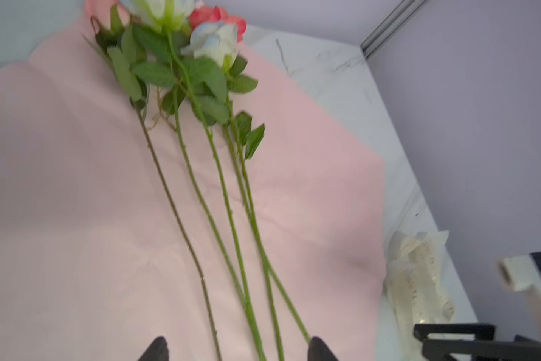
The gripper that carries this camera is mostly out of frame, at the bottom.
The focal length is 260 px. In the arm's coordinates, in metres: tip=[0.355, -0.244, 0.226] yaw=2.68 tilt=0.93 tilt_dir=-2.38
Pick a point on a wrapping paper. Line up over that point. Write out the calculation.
Wrapping paper: at (39, 269)
Spot straight below the gripper: (157, 334)
Gap right in the picture ≈ -0.114 m
Gap up in the picture ≈ 0.054 m
Picture right, in the arm's axes = (cos(yaw), sin(yaw)) = (cos(2.68), sin(2.68)) = (-0.895, 0.445)
Picture up, in the arm's axes = (-sin(yaw), cos(yaw)) = (-0.445, -0.895)
Move = gap right * picture right + gap up * picture up = -0.114 * (-0.895, 0.445) + 0.054 * (-0.445, -0.895) = (0.078, -0.099) m
Target = tip + move = (0.355, -0.244) + (0.078, -0.099) = (0.433, -0.343) m
Distance to move = sqrt(0.078^2 + (-0.099)^2) = 0.126 m
Lined up already (within 0.02 m)? 0.126 >= 0.02, so no
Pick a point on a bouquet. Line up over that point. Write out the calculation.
Bouquet: at (165, 45)
Spot straight below the gripper: (157, 334)
Gap right in the picture ≈ -0.035 m, ignoring height (the point only appears right of the landing spot because of the viewpoint)
Gap up in the picture ≈ 0.310 m
Picture right, in the arm's axes = (cos(yaw), sin(yaw)) = (cos(2.68), sin(2.68)) = (-0.895, 0.445)
Picture up, in the arm's axes = (-sin(yaw), cos(yaw)) = (-0.445, -0.895)
Move = gap right * picture right + gap up * picture up = -0.035 * (-0.895, 0.445) + 0.310 * (-0.445, -0.895) = (-0.107, -0.293) m
Target = tip + move = (0.355, -0.244) + (-0.107, -0.293) = (0.248, -0.537) m
Distance to move = sqrt((-0.107)^2 + (-0.293)^2) = 0.312 m
Lined up already (within 0.02 m)? 0.312 >= 0.02, so no
